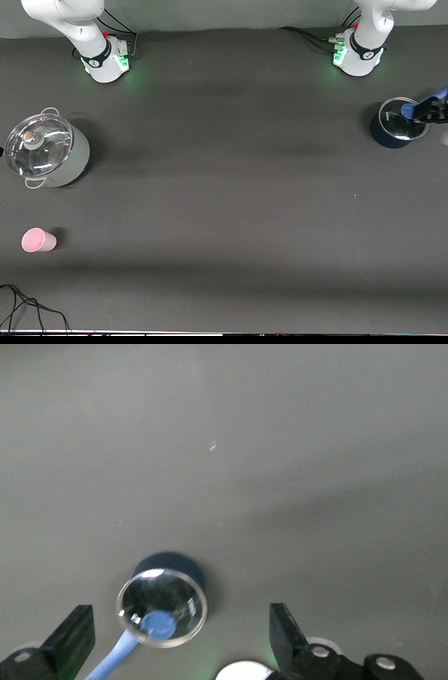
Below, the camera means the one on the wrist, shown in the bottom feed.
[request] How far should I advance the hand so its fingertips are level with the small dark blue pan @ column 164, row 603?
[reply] 0.389 m.
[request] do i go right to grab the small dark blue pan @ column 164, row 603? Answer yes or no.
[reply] No.
